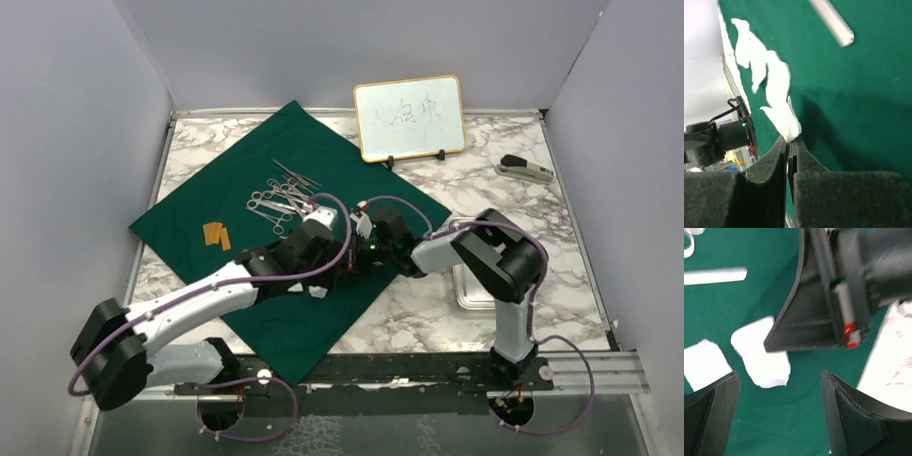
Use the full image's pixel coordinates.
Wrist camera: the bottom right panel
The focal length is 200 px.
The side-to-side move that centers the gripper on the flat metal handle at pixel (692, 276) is 10 centimeters to the left.
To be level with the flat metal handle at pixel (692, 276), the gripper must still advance 11 centimeters.
